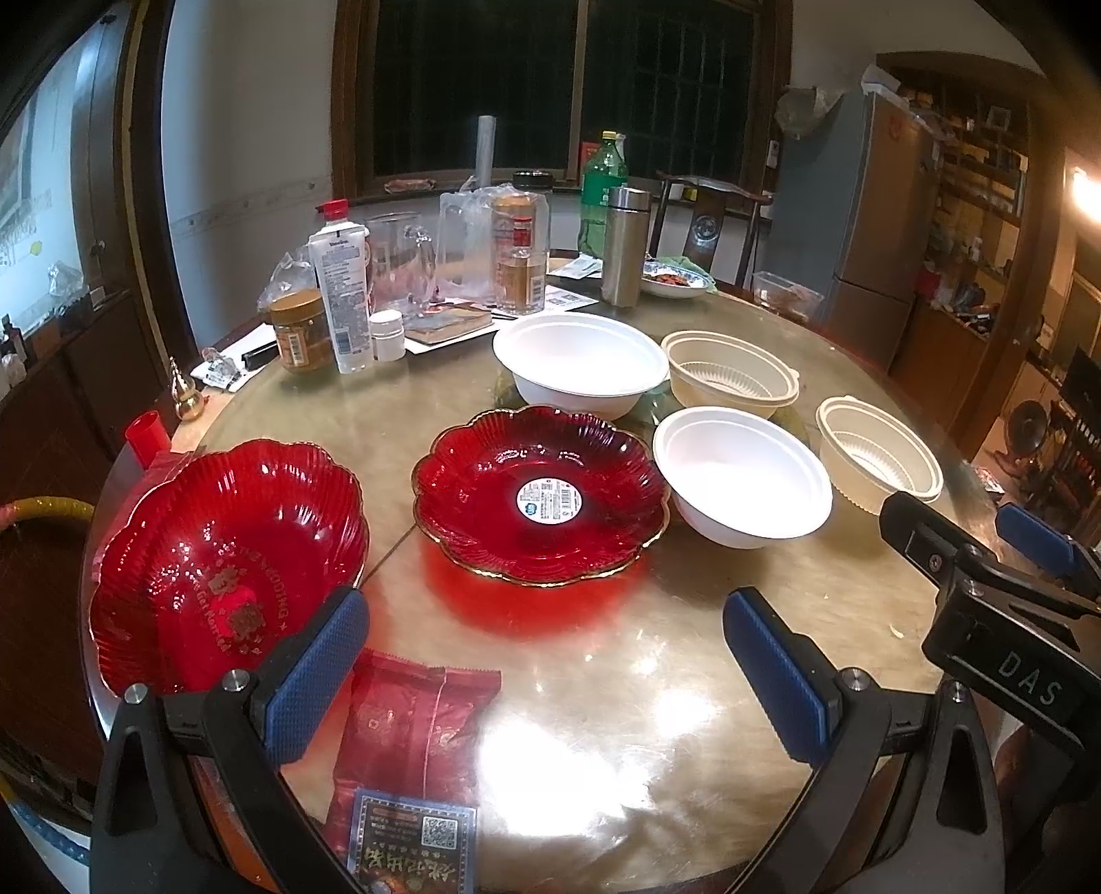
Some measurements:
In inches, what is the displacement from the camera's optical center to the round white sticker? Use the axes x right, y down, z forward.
-0.1, 0.8, 11.2

